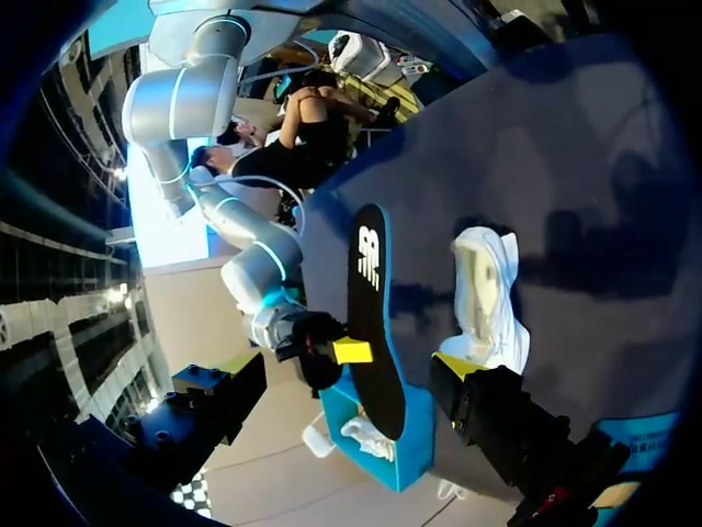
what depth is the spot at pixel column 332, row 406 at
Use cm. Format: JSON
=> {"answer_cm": 71.6}
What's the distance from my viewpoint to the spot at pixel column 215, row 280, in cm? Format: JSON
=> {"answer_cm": 193.2}
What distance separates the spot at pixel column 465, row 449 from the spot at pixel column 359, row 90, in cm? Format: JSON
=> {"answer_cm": 239.4}
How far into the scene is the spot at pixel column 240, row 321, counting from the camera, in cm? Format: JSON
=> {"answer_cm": 210.8}
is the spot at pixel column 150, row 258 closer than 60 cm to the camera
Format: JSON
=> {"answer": false}
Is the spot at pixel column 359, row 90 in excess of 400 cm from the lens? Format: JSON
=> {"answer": false}
